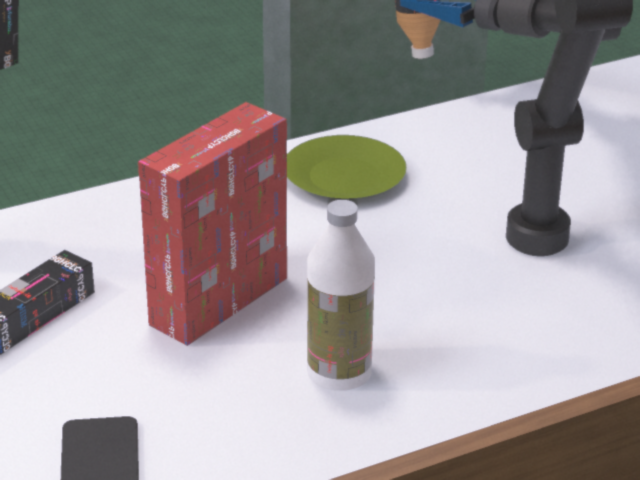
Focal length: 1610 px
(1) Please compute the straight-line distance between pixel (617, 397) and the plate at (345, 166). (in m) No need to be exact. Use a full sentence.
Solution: distance from pixel (617, 397) to the plate at (345, 166) is roughly 0.8 m
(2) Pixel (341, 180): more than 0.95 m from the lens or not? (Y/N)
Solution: Y.
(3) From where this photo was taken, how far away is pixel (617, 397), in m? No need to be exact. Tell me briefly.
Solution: In camera coordinates, pixel (617, 397) has a depth of 1.3 m.
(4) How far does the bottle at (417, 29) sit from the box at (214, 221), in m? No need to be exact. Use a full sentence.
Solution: From the box at (214, 221) to the bottle at (417, 29) it is 0.6 m.
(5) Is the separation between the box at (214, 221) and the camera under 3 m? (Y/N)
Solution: Y.
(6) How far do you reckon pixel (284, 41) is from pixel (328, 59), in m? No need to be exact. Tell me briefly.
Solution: As the crow flies, pixel (284, 41) to pixel (328, 59) is 0.1 m.
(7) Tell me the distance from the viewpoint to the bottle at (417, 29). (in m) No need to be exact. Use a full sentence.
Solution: The distance between the camera and the bottle at (417, 29) comes out to 2.2 m.
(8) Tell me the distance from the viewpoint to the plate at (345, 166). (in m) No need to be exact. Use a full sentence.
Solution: Measured from the camera, the plate at (345, 166) is 2.0 m away.
